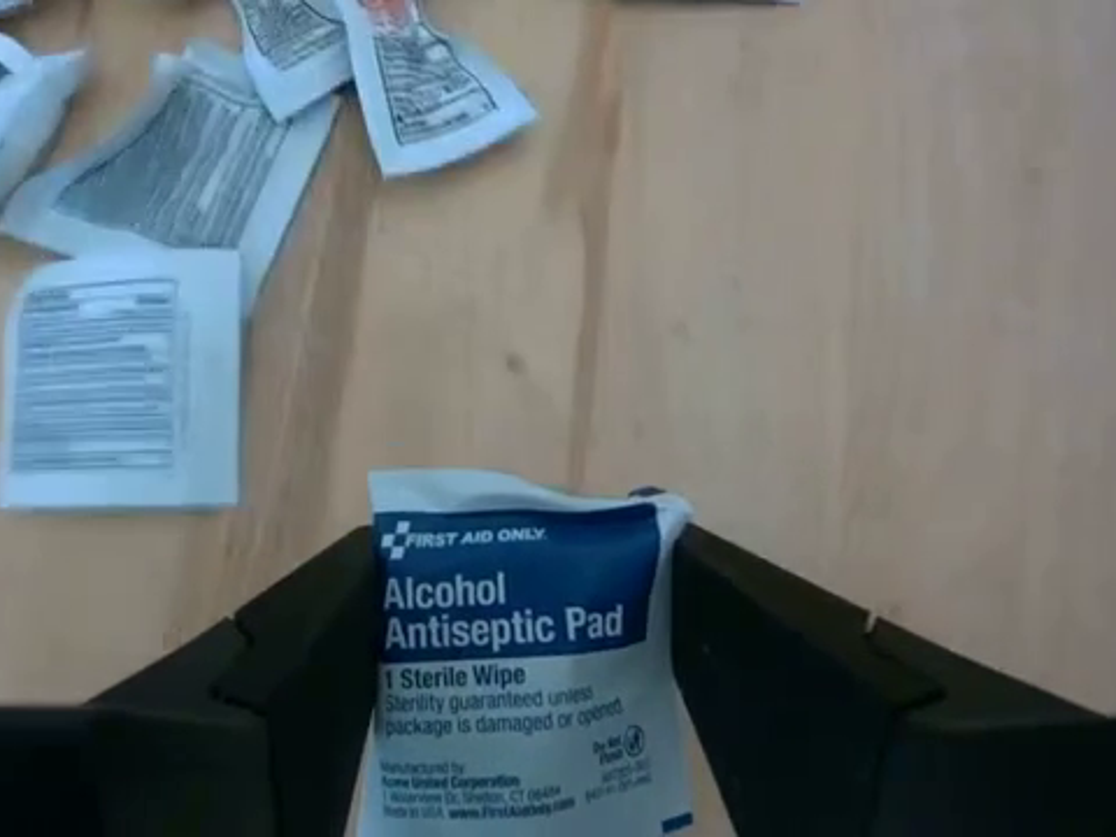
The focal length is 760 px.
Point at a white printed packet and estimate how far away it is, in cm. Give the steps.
Pixel: (531, 742)
Opposite edges: (382, 653), (668, 653)
Size in the image = 668 - 382 = 286 px
Physical size ≈ 3.6 cm
Depth = focal length × physical size / size in the image = 760 × 3.6 / 286 = 9.6 cm
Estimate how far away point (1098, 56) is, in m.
0.144
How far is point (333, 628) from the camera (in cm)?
7.6
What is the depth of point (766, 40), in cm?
15.1
